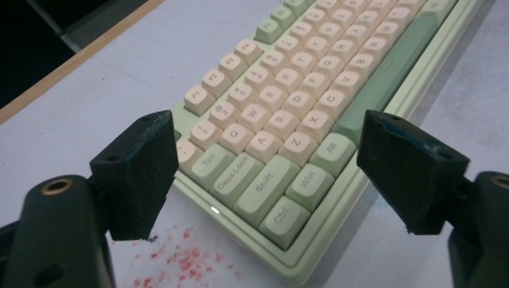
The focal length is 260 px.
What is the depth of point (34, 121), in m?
0.302
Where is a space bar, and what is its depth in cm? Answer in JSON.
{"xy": [373, 97], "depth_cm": 15.6}
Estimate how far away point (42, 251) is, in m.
0.052
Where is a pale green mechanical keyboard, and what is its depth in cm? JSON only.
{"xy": [340, 57], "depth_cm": 18.4}
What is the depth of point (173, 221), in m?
0.177
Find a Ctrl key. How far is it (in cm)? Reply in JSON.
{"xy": [285, 220], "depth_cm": 12.8}
